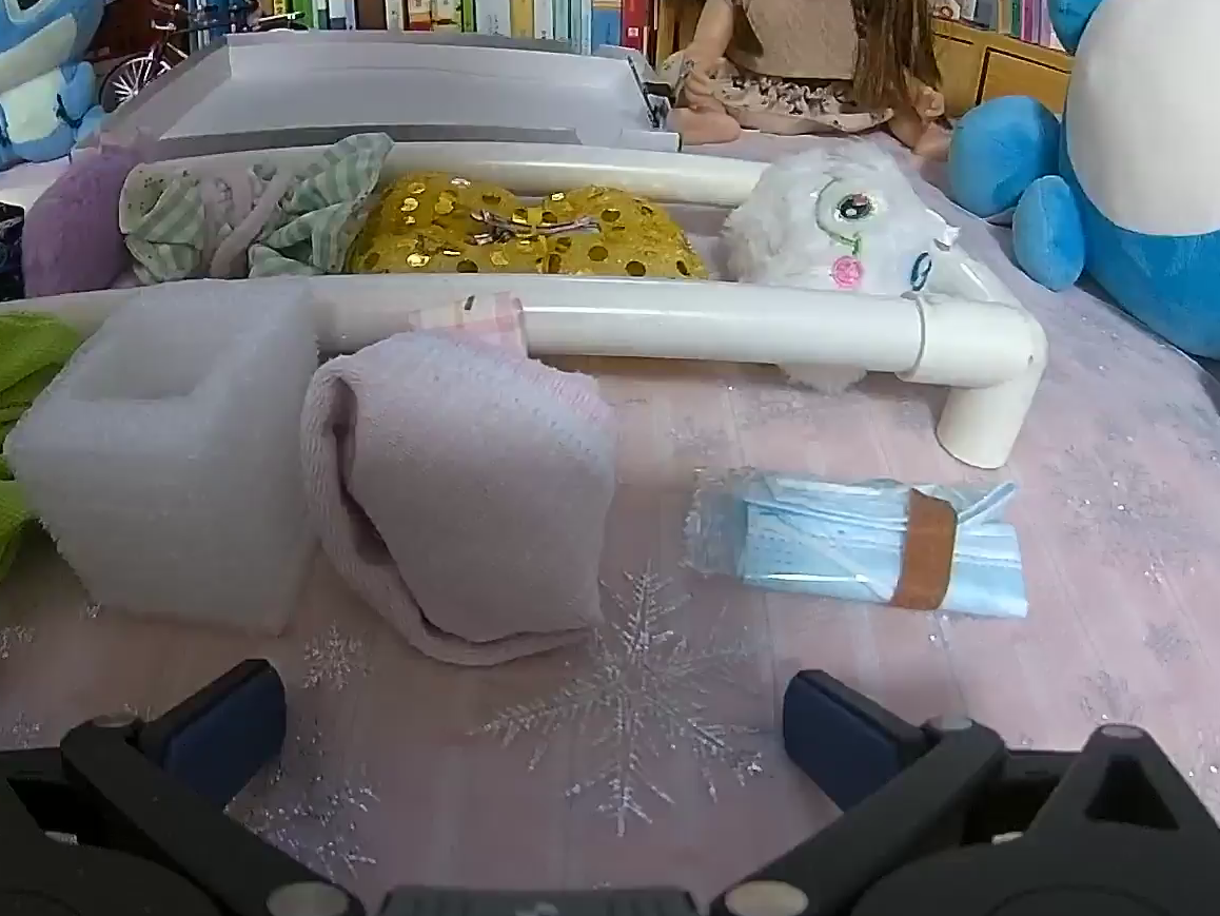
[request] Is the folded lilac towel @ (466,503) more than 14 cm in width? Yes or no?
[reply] No
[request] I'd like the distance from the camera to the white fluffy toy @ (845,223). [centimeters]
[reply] 21.8 cm
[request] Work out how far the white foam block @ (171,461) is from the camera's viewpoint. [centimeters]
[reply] 12.9 cm
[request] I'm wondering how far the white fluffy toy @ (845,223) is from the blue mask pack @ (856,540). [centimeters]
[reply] 10.5 cm
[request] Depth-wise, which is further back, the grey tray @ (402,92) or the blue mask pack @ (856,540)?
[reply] The grey tray
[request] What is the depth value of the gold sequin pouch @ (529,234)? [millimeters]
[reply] 231 mm
